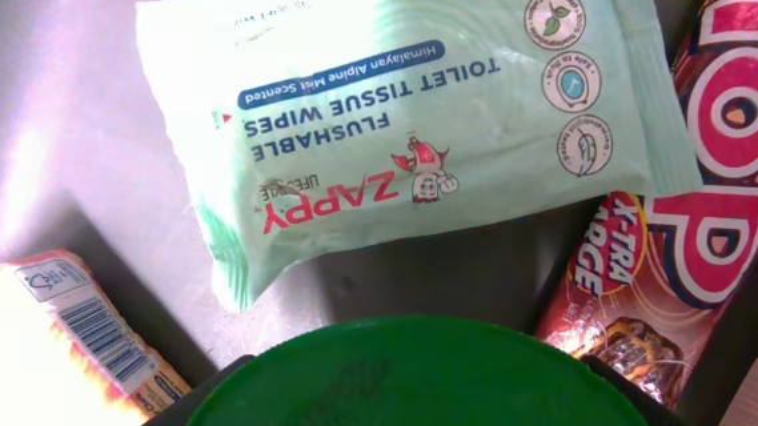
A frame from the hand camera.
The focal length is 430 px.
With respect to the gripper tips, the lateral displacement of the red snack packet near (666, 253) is seventy millimetres to the right.
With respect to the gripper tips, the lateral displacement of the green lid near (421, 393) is three millimetres to the right.
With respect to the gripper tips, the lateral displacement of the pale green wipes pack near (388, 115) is four millimetres to the left.
